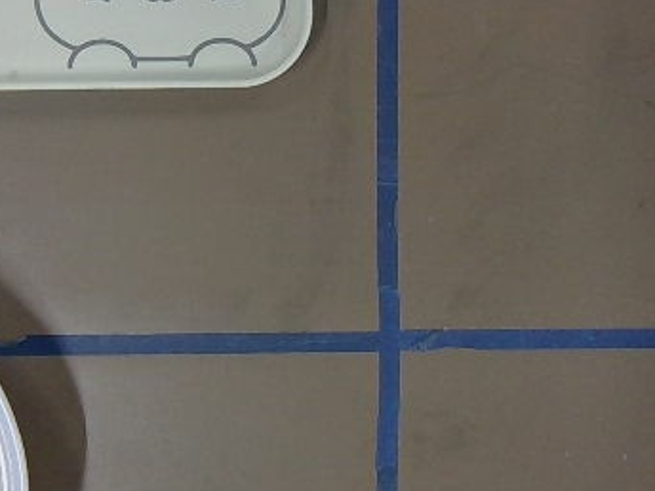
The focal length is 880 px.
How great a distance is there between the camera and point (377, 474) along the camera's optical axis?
17.24 inches

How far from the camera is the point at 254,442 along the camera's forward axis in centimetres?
43.6

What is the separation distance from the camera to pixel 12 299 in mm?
428

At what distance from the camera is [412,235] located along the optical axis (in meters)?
0.426

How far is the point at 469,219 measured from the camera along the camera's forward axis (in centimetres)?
42.5

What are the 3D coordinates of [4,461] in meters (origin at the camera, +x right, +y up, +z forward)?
(-0.144, -0.096, 0.404)

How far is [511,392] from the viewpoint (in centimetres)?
43.4

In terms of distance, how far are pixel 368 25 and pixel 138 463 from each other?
0.784 ft

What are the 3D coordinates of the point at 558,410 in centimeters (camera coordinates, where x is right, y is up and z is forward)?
(11.4, -8.1, 43.5)

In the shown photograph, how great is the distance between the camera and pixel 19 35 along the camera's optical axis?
413 millimetres

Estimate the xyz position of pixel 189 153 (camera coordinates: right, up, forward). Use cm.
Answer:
(-6.6, 4.4, 42.1)

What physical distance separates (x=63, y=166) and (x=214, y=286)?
0.298 feet

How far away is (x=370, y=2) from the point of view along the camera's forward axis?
0.414 metres

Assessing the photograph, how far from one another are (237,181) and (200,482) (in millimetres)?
148

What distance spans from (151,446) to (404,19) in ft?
0.785

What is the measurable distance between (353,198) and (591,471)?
0.591 ft

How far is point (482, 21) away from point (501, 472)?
0.726ft

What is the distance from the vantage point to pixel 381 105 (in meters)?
0.419
